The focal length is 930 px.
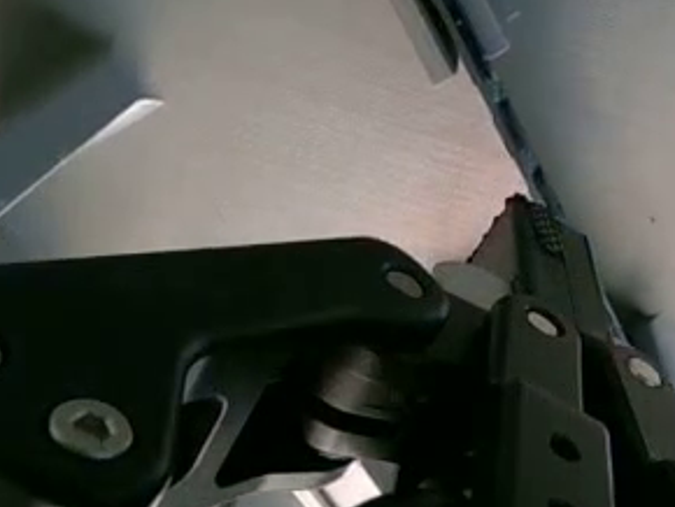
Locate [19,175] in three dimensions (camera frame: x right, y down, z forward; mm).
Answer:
(-48, -12, 150)

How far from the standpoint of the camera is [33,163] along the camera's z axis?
6.09 inches

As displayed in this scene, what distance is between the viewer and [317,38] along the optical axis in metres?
0.186

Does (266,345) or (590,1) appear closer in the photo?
(266,345)

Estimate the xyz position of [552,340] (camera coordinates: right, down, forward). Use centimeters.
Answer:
(2.8, 1.1, 11.9)

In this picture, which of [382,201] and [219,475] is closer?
[219,475]

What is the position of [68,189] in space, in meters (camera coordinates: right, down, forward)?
(-0.056, -0.013, 0.207)

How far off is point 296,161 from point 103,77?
40 millimetres

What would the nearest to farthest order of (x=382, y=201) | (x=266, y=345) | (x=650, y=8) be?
(x=266, y=345) → (x=650, y=8) → (x=382, y=201)

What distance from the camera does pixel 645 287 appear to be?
199mm

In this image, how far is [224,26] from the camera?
188mm

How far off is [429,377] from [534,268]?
0.129 ft

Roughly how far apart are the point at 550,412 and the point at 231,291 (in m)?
0.037

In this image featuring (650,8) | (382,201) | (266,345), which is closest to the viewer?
(266,345)

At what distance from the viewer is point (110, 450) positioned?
0.078 metres

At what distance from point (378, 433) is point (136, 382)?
0.038 m

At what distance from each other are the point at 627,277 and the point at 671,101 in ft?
0.132

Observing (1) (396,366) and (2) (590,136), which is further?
(2) (590,136)

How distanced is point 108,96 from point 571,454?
4.91 inches

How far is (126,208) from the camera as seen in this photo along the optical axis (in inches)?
8.16

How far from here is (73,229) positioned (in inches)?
8.30

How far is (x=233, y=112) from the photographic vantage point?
0.639 ft

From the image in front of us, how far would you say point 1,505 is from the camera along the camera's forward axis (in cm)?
7.4
